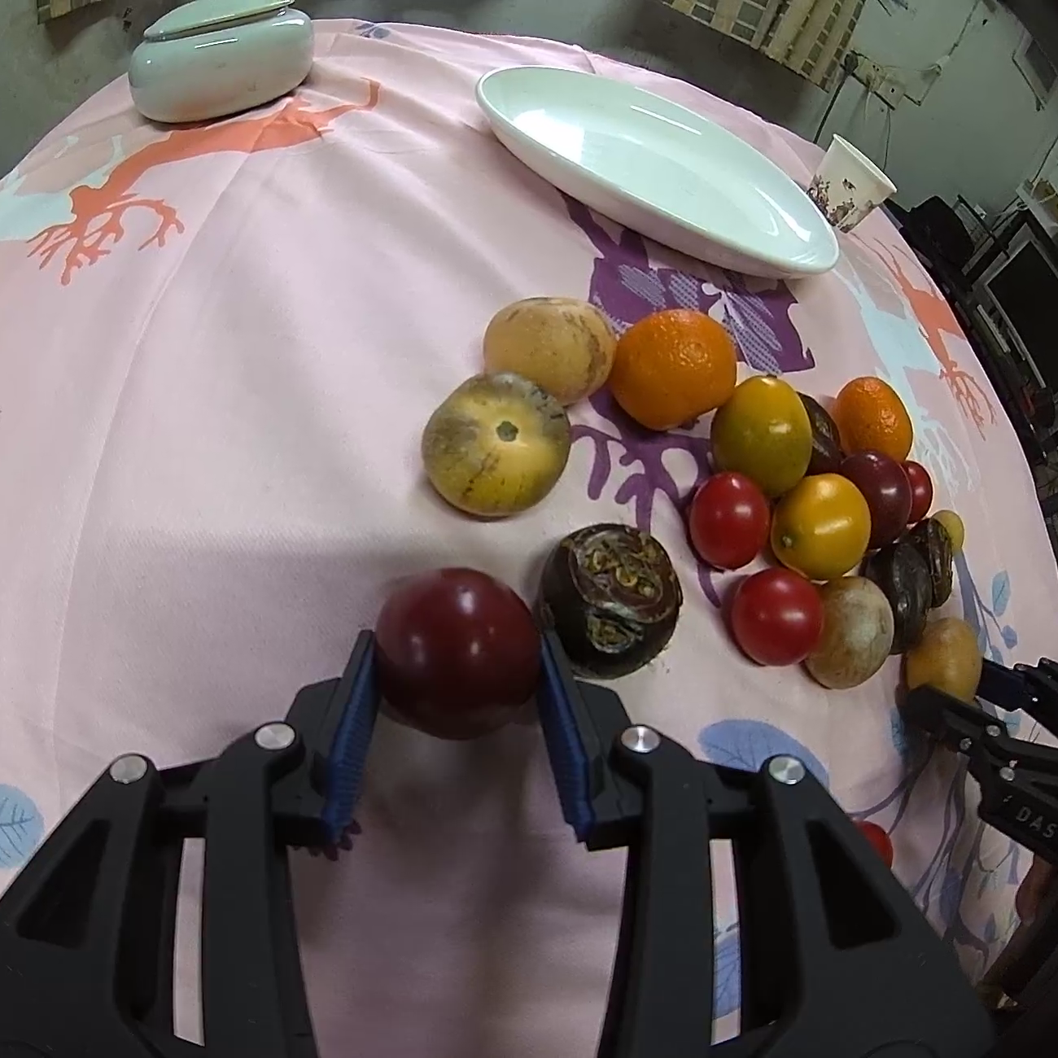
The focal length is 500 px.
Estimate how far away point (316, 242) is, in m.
0.179
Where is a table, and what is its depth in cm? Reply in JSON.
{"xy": [132, 488], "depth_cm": 12.9}
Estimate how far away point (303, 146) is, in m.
0.210
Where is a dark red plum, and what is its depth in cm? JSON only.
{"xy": [457, 646], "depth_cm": 9.5}
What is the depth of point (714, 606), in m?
0.146
